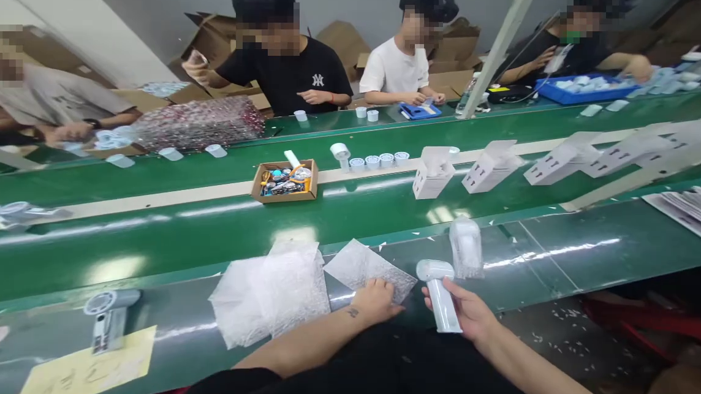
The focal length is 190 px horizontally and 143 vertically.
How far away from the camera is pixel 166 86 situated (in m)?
1.967

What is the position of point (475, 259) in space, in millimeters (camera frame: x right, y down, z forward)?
(317, 210, 466)

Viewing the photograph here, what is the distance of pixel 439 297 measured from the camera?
0.356 meters

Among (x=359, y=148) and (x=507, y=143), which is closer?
(x=507, y=143)

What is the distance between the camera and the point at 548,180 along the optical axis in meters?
0.605

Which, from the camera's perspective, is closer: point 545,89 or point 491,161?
point 491,161

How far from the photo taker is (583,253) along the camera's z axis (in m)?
0.469

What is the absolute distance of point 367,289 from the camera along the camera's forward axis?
442 millimetres

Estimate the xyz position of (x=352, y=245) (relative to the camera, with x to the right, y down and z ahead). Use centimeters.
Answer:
(0.8, 17.7, 54.4)

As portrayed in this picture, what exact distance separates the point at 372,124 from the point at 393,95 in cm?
22.7

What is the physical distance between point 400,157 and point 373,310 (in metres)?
0.639

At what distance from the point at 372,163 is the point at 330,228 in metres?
0.370

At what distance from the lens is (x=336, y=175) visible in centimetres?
77.3

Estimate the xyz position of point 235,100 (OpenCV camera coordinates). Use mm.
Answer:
(-546, -622, 987)

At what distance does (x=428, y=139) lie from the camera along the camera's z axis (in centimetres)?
115.3

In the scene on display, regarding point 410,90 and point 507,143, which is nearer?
point 507,143

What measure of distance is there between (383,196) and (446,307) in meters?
0.466

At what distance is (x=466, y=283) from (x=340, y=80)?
1.366 m

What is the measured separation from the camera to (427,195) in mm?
612

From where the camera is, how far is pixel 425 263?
407 mm

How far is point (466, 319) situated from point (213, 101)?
4.632 ft
